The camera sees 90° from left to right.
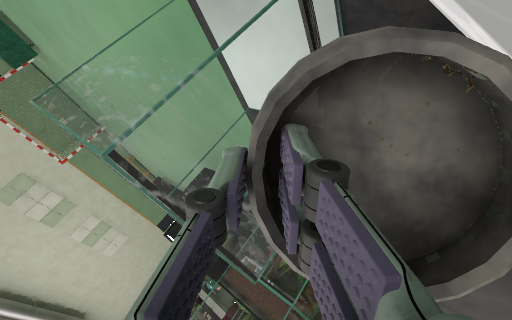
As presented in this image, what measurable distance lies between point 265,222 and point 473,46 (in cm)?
11.0

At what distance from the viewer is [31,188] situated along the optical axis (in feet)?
33.28

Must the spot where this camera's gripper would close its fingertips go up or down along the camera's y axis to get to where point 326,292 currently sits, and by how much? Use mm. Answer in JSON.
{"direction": "down", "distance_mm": 33}

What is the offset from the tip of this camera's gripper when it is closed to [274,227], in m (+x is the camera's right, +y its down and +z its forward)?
(0.005, 0.026, 0.001)

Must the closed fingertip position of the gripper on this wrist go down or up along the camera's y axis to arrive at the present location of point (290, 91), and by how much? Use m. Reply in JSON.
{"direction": "up", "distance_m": 0.039}

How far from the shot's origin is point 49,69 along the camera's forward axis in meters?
8.04

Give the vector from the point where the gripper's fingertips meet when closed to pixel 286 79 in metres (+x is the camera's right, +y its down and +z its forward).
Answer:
(0.010, -0.044, -0.016)

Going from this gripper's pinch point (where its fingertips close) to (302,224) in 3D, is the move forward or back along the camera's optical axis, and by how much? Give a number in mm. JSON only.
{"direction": "back", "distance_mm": 28}

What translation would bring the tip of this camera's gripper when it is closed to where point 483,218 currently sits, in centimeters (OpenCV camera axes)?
(11.2, 2.1, 0.1)

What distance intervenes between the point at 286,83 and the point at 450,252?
0.401ft

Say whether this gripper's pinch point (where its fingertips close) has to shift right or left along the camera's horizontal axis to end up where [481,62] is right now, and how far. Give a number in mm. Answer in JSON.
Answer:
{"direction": "right", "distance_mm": 78}

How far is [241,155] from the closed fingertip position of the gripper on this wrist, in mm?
16

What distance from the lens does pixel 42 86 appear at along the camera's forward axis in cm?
957.9

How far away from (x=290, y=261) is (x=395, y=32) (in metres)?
0.11

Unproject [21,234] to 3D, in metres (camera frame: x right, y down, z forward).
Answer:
(-9.395, 2.985, 10.348)

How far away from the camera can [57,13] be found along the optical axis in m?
3.60

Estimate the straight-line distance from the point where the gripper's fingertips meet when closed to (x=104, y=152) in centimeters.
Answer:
15.6

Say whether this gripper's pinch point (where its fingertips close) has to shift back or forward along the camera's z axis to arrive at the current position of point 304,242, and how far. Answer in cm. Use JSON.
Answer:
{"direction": "back", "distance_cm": 3.1}

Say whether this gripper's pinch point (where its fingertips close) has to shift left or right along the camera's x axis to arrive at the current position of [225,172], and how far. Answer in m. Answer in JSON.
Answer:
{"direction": "left", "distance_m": 0.017}

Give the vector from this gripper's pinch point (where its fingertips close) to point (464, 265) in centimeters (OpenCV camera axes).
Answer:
(9.1, 4.0, -1.2)
